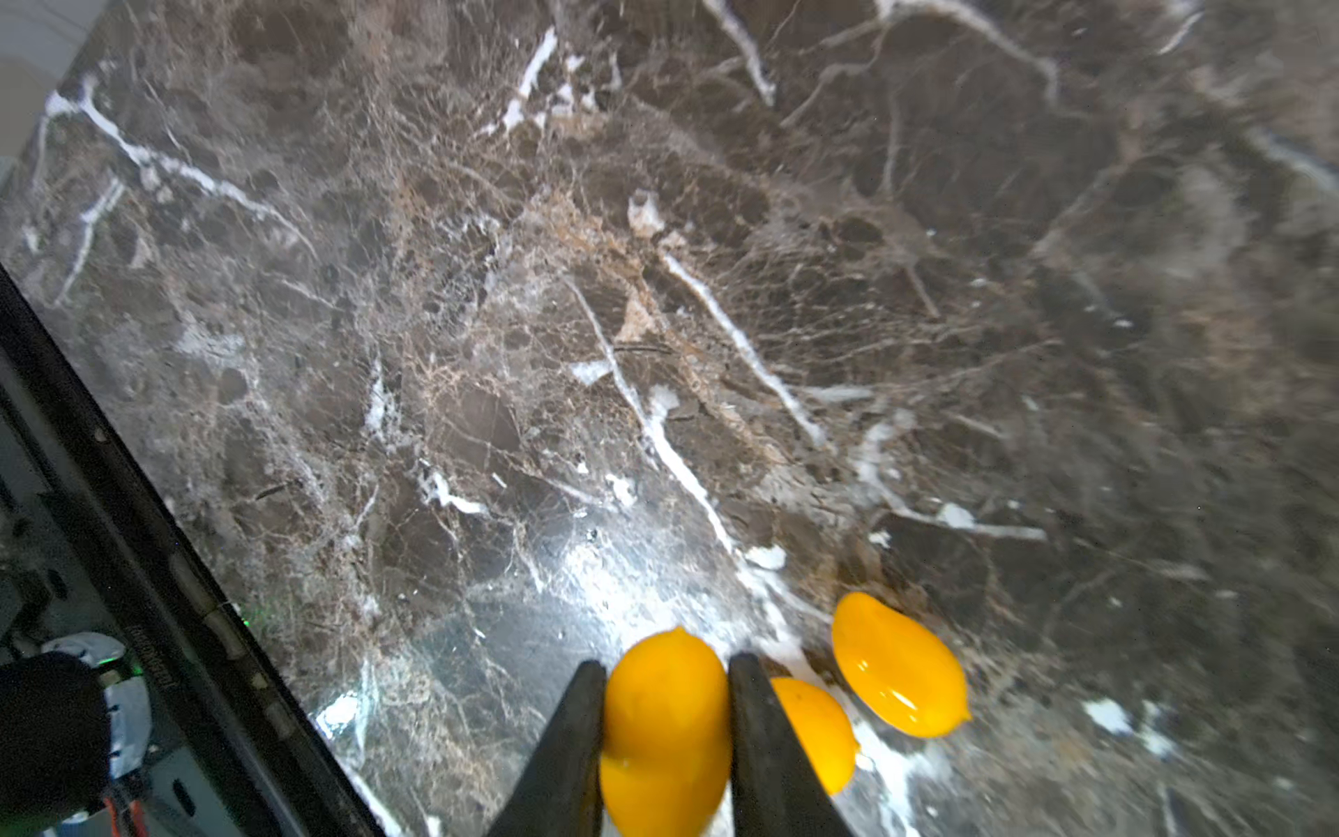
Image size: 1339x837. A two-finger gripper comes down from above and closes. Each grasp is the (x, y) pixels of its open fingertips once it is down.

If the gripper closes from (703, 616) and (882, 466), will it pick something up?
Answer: No

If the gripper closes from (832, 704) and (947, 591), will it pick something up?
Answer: Yes

